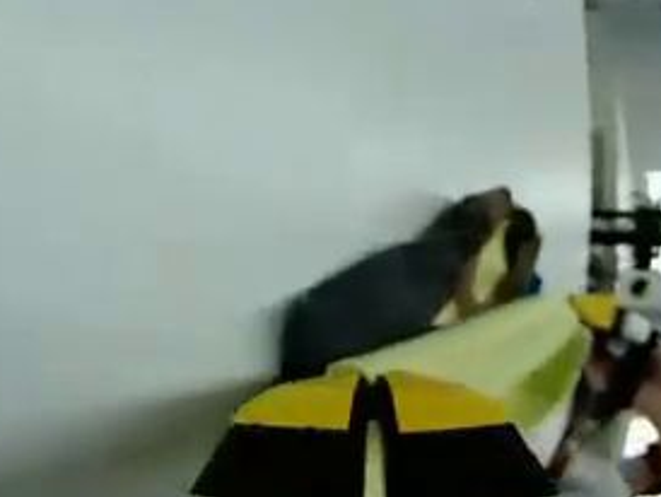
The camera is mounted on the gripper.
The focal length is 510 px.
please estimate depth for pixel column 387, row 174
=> 20.6 centimetres, roughly.
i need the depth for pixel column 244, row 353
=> The camera is 14.3 centimetres from pixel column 244, row 353.
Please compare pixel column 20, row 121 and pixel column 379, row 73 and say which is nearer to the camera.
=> pixel column 20, row 121
